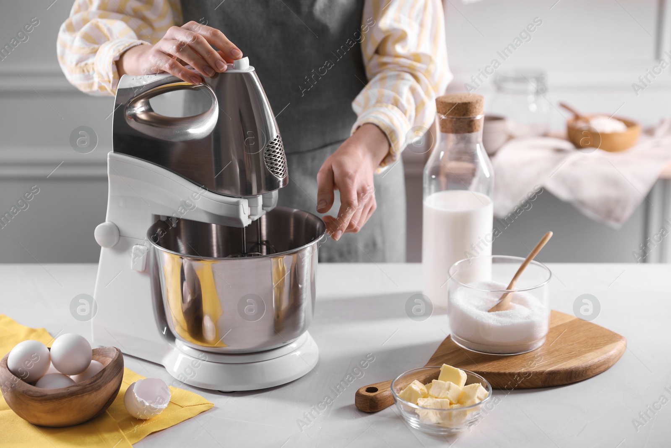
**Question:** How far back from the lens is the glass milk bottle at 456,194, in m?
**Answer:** 1.179 m

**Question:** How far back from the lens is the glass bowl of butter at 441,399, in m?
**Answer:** 0.925 m

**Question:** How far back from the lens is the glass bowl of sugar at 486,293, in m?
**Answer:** 1.069 m

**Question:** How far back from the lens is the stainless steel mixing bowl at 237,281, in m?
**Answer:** 0.953 m

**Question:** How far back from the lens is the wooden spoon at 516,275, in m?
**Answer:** 1.074 m

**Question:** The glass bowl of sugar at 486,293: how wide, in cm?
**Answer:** 11.3 cm

